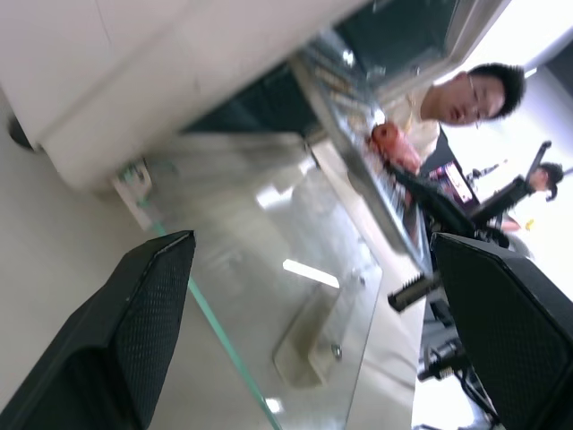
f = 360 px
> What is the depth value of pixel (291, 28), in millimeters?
93
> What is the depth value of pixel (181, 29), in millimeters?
101
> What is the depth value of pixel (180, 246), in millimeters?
90
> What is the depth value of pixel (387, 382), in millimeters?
319
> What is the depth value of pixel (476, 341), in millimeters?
78
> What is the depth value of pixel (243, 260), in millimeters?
237
